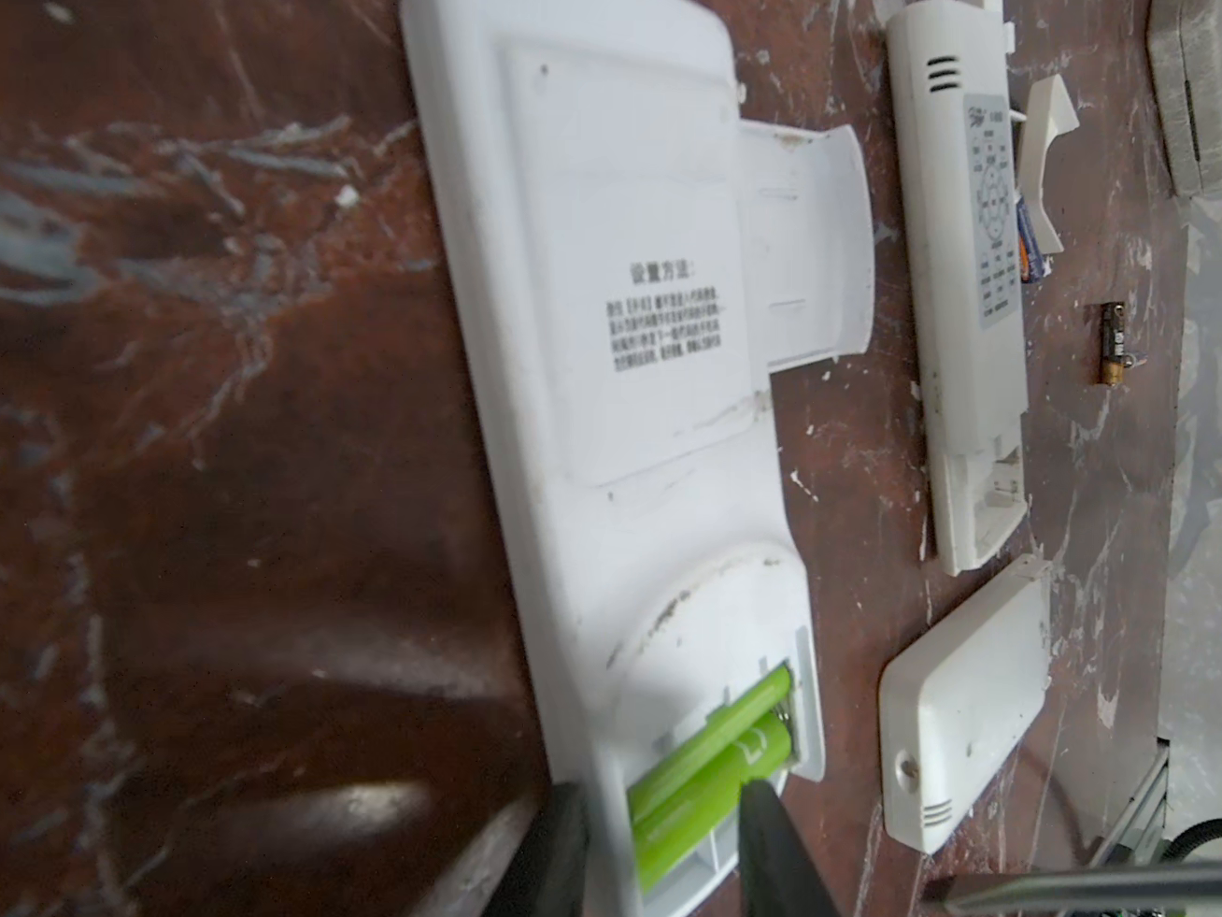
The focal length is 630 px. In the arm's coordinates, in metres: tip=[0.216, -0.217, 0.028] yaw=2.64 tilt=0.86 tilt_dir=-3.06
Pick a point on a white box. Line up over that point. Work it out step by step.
White box: at (968, 708)
Going straight down, the gripper lands at: (653, 820)
Error right in the picture ≈ 0.135 m
Error up in the picture ≈ -0.023 m, after correcting for the viewing angle (in raw pixels, the point is above the landing spot)
Picture right, in the arm's axes = (cos(yaw), sin(yaw)) = (cos(2.64), sin(2.64)) = (-0.877, 0.481)
Picture up, in the arm's axes = (-sin(yaw), cos(yaw)) = (-0.481, -0.877)
Move = error right × picture right + error up × picture up = 0.135 × (-0.877, 0.481) + (-0.023) × (-0.481, -0.877) = (-0.107, 0.085) m
Goal = tip + move = (0.216, -0.217) + (-0.107, 0.085) = (0.109, -0.132) m
Distance to move = √((-0.107)² + 0.085²) = 0.137 m
Lined up to begin with (within 0.02 m)? 0.137 ≥ 0.02, so no
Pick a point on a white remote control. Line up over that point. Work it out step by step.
White remote control: at (613, 290)
Going straight down, the gripper lands at: (653, 820)
Error right in the picture ≈ -0.006 m
Error up in the picture ≈ 0.073 m
Picture right, in the arm's axes = (cos(yaw), sin(yaw)) = (cos(2.64), sin(2.64)) = (-0.877, 0.481)
Picture up, in the arm's axes = (-sin(yaw), cos(yaw)) = (-0.481, -0.877)
Move = error right × picture right + error up × picture up = -0.006 × (-0.877, 0.481) + 0.073 × (-0.481, -0.877) = (-0.030, -0.067) m
Goal = tip + move = (0.216, -0.217) + (-0.030, -0.067) = (0.186, -0.284) m
Distance to move = √((-0.030)² + (-0.067)²) = 0.073 m
Lined up to begin with (within 0.02 m)? 0.073 ≥ 0.02, so no
